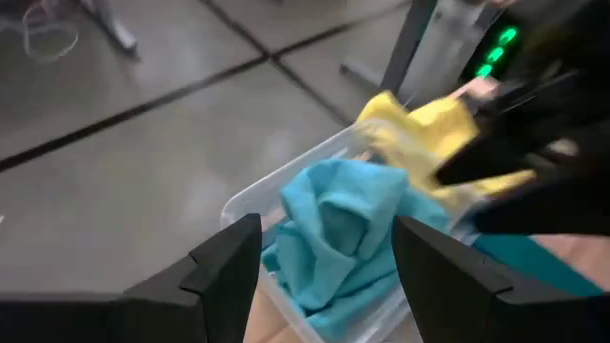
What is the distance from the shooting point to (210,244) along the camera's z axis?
3.07 inches

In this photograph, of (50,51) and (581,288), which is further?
(50,51)

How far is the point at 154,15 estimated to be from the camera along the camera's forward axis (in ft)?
7.621

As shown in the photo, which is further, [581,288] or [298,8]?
[298,8]

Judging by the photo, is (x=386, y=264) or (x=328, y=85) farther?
(x=328, y=85)

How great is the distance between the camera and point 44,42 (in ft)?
6.613

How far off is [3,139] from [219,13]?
1.587 metres

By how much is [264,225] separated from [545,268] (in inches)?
15.16

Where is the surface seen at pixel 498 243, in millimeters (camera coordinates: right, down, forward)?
(283, 105, 473)

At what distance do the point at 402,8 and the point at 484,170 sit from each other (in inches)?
116.21

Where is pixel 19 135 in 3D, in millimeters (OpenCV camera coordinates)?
(-1424, -180, 1581)

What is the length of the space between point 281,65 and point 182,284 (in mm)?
2189

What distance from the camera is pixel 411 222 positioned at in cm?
9.7

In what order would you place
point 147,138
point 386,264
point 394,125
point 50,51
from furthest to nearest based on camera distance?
point 50,51, point 147,138, point 394,125, point 386,264

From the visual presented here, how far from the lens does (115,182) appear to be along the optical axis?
1479mm

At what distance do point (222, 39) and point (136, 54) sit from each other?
562mm

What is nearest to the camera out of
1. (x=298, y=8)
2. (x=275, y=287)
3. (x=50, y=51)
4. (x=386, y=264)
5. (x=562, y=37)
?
(x=562, y=37)

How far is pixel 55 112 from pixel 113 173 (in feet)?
1.853

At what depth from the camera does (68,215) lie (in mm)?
1359

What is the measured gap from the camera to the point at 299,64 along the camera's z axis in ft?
7.030

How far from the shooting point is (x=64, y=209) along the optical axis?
137.3 centimetres

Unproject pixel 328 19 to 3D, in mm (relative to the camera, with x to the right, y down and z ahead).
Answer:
(183, -1185, 2529)

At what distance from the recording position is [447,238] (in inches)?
3.36
